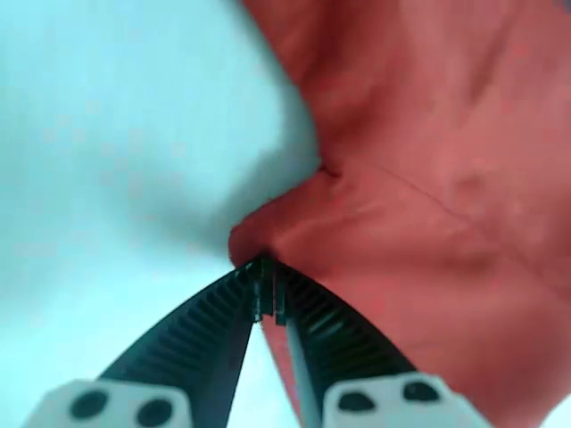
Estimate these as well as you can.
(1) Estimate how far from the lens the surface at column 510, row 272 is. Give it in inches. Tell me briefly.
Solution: That's 6.1 inches.
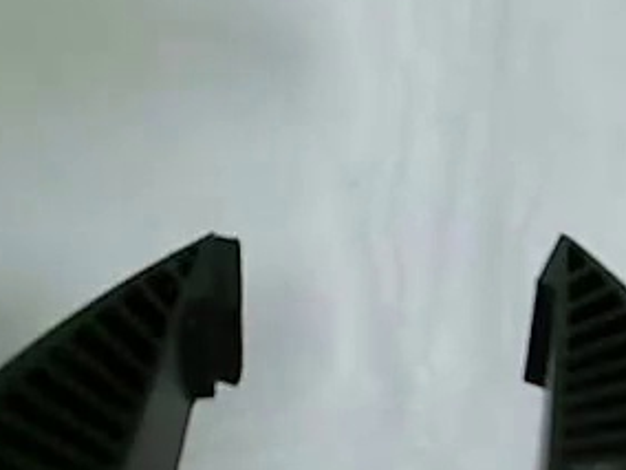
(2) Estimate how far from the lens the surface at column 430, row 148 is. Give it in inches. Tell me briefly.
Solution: That's 6.9 inches.
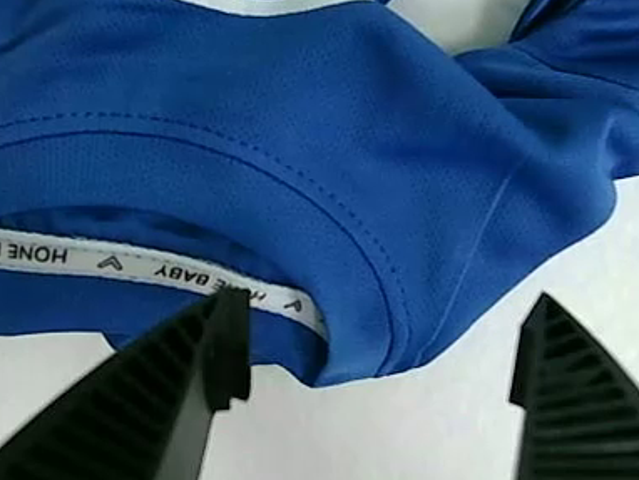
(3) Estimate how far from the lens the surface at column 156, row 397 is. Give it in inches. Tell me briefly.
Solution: That's 4.1 inches.
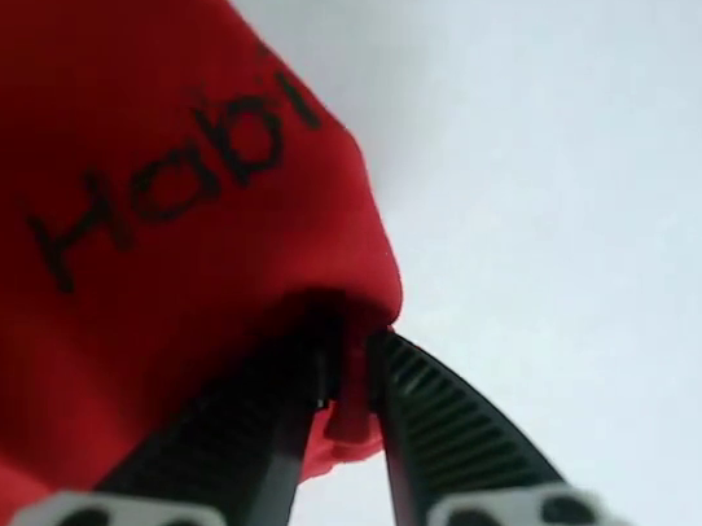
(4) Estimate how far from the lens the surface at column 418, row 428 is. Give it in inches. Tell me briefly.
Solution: That's 3.9 inches.
